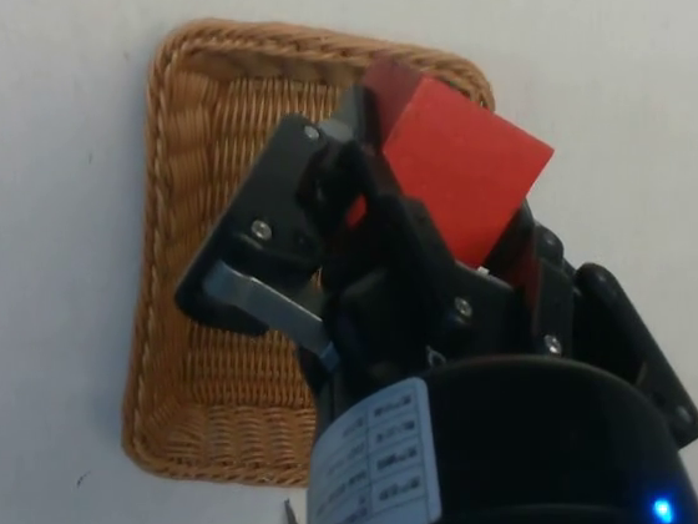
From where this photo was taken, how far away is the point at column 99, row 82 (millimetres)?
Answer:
456 mm
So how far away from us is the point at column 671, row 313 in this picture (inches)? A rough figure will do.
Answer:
22 in
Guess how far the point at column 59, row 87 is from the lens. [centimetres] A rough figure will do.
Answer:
45 cm
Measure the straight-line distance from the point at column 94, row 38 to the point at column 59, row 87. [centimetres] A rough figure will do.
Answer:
4 cm
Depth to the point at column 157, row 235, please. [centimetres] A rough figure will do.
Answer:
44 cm
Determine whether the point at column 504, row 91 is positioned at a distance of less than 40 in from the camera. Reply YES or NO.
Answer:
YES
